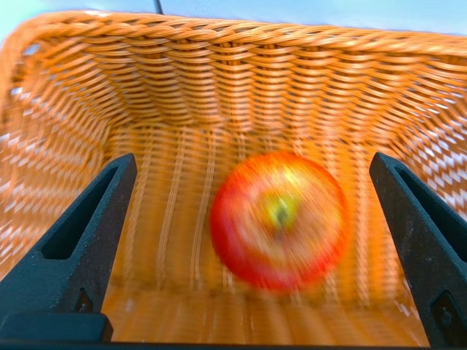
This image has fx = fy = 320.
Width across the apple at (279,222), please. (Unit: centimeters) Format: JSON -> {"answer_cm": 7.4}
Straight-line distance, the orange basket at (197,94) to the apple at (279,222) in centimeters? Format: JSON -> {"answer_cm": 10.5}
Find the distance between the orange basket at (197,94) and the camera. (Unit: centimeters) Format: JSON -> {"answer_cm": 21.3}
